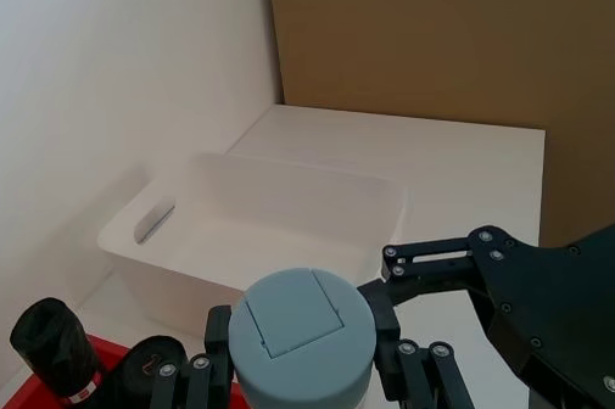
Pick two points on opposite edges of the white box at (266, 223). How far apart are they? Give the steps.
Actual size ~ 31.3 cm
Opposite edges: (117, 271), (395, 182)
Size in pixels = sqrt((395 - 117)**2 + (271 - 182)**2) = 292 px
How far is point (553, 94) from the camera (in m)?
0.726
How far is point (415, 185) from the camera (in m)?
0.693
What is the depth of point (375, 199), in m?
0.554
